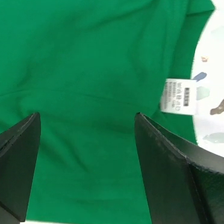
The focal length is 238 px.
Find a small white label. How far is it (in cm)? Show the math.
Location: (179, 96)
Edge pixels: (162, 95), (196, 98)
Size in the image = √((196 - 162)² + (98 - 95)²) = 34 px
Actual size ≈ 2.9 cm
Distance from the camera = focal length · actual size / size in the image = 238 · 2.9 / 34 = 20.3 cm
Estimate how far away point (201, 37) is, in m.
0.210
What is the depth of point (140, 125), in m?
0.132
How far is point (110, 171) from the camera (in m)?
0.223
